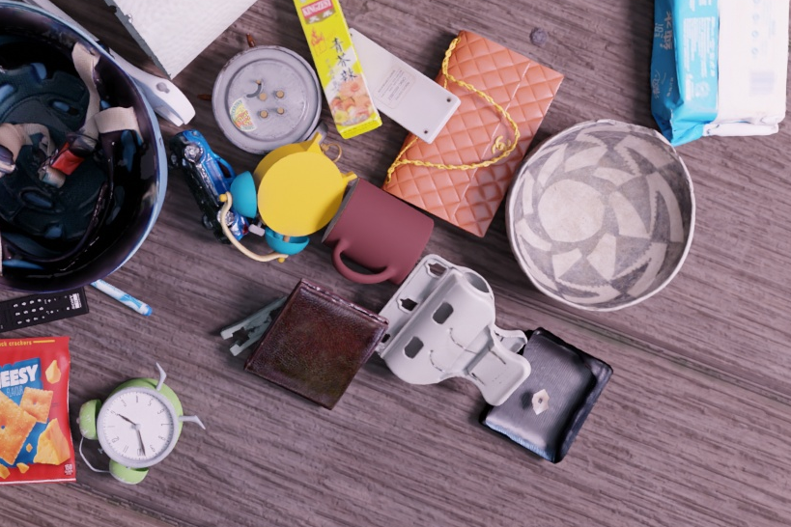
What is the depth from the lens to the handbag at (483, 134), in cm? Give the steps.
Edges: (512, 50), (432, 215)
Real span across the line of sight ≈ 17.7 cm
Apparent span = √((512 - 432)² + (215 - 50)²) = 183 px
Focal length ≈ 890 px
Distance = focal length × real span / apparent span = 890 × 17.7 / 183 = 86.1 cm
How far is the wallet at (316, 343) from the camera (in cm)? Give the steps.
Edges: (274, 317), (366, 363)
Real span across the line of sight ≈ 9.9 cm
Apparent span = √((366 - 274)² + (363 - 317)²) = 103 px
Distance = focal length × real span / apparent span = 890 × 9.9 / 103 = 85.5 cm
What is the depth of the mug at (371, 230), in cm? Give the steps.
Edges: (334, 216), (416, 263)
Real span across the line of sight ≈ 8.9 cm
Apparent span = √((416 - 334)² + (263 - 216)²) = 95 px
Distance = focal length × real span / apparent span = 890 × 8.9 / 95 = 83.4 cm
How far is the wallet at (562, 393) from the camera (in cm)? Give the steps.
Edges: (573, 345), (519, 445)
Real span across the line of sight ≈ 11.2 cm
Apparent span = √((573 - 519)² + (445 - 345)²) = 114 px
Distance = focal length × real span / apparent span = 890 × 11.2 / 114 = 87.4 cm
